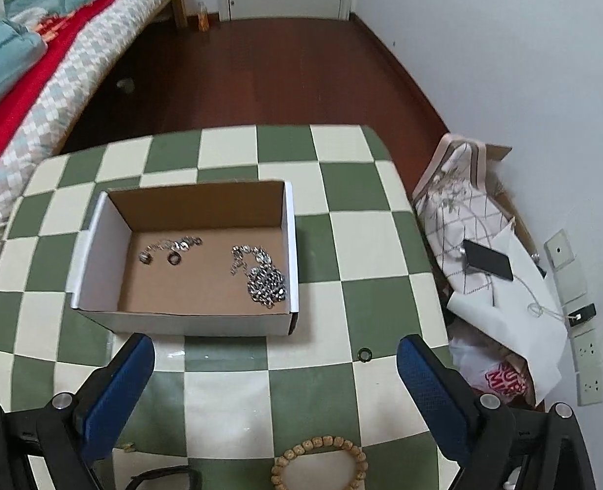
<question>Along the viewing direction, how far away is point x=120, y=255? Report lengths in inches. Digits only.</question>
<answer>11</answer>
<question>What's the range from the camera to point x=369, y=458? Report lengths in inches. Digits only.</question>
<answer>8</answer>
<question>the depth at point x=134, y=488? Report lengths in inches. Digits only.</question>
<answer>7</answer>
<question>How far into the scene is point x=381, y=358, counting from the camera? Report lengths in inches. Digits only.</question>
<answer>10</answer>
